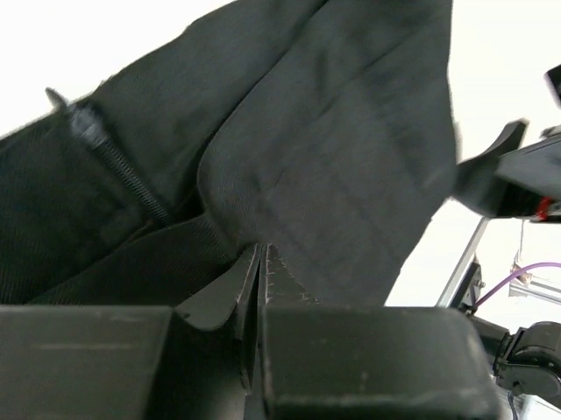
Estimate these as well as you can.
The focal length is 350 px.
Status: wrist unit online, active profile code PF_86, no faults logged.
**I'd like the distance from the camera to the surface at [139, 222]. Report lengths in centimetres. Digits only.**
11.7

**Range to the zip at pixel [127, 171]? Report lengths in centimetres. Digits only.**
11.1

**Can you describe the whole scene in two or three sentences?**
A black fabric item lies on a white surface, close to the camera. The dark jaws of a gripper reach in from the bottom edge. On the right are black mechanical parts and a thin purple cable.

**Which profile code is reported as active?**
The active profile code is PF_86.

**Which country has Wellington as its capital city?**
New Zealand

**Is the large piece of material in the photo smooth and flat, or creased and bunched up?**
It is creased and bunched up.

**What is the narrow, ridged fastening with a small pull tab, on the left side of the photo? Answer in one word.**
Zip

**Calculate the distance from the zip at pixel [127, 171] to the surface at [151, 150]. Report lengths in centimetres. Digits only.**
1.1

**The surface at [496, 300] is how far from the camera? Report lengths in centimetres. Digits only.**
62.3

